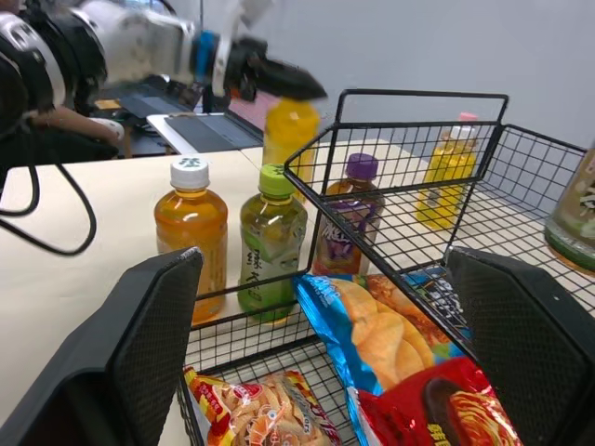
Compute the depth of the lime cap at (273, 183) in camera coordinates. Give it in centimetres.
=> 29.1 centimetres or so.
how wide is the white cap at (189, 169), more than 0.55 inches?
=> Yes.
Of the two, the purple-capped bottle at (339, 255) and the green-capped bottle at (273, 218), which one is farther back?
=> Probably the purple-capped bottle.
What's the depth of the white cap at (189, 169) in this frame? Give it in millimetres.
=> About 276 millimetres from the camera.
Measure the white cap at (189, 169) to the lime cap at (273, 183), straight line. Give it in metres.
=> About 0.066 metres apart.
